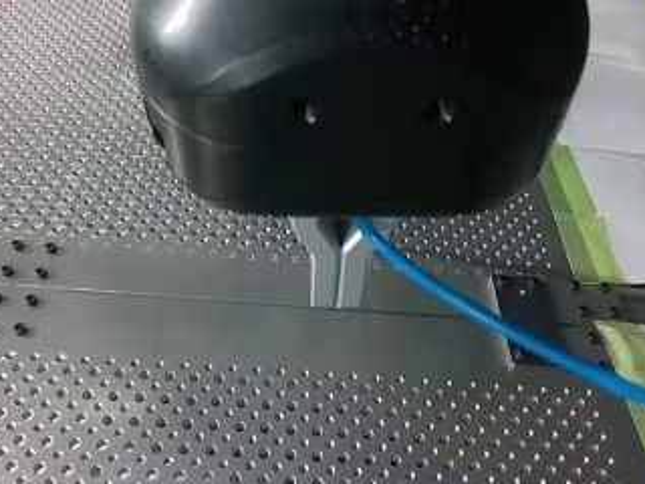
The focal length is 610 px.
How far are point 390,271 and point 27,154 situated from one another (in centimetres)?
39.9

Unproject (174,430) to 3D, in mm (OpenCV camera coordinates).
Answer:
(-113, 144, 458)

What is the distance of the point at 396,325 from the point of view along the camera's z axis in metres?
0.55

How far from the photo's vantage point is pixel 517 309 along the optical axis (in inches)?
22.51

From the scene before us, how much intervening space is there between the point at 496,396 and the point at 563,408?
0.06 meters

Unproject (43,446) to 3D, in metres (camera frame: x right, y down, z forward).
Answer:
(-0.205, 0.150, 0.437)

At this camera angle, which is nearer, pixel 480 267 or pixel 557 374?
pixel 557 374

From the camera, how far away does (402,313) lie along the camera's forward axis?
56.0cm

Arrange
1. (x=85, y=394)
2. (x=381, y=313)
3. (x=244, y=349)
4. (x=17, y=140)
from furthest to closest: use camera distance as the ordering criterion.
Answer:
(x=17, y=140)
(x=381, y=313)
(x=244, y=349)
(x=85, y=394)

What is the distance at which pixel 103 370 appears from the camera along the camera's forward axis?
19.04 inches

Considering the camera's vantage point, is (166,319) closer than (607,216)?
Yes

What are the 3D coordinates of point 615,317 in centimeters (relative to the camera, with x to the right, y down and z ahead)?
(27.2, 7.1, 58.4)

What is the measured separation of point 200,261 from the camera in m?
0.57

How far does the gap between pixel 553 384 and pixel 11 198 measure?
53.4cm

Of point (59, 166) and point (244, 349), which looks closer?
point (244, 349)

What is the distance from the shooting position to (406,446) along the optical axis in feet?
1.55

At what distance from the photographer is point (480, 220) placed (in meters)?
0.65

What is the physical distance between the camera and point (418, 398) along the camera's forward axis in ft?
1.65

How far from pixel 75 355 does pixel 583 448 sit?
0.41 metres

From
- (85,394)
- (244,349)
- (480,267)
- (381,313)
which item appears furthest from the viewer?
(480,267)

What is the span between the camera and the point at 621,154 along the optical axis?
0.76m

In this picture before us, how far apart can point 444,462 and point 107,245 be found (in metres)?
0.35

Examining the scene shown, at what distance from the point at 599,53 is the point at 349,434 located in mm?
733
